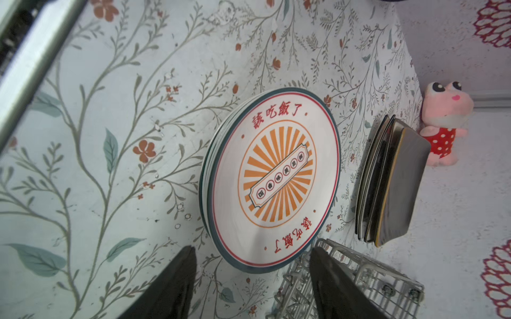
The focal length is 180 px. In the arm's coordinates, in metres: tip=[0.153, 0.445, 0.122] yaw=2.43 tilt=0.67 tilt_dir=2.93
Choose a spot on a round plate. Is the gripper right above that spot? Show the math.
Round plate: pixel (274, 177)
Going straight down, the gripper lands at: (207, 209)
Error right in the picture ≈ 0.076 m
Error up in the picture ≈ 0.011 m
Picture right, in the arm's axes = (cos(yaw), sin(yaw)) = (cos(2.43), sin(2.43)) = (-0.757, 0.653)
Picture up, in the arm's axes = (-sin(yaw), cos(yaw)) = (-0.653, -0.757)
Move = error right × picture right + error up × picture up = 0.076 × (-0.757, 0.653) + 0.011 × (-0.653, -0.757) = (-0.065, 0.041) m
New position = tip + move = (0.153, 0.445) + (-0.065, 0.041) = (0.088, 0.486) m
Length of the move = √((-0.065)² + 0.041²) = 0.077 m
Lined up (within 0.02 m)? 0.077 ≥ 0.02, so no
